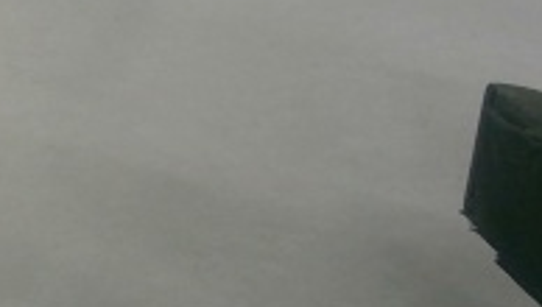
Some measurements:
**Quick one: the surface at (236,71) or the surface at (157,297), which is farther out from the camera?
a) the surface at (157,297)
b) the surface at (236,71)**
b)

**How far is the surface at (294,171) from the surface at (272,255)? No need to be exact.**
0.02 m

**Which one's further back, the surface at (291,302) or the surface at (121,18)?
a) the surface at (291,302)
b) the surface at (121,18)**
b)

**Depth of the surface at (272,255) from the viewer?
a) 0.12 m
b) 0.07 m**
a)

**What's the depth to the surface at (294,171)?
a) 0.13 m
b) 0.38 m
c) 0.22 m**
a)

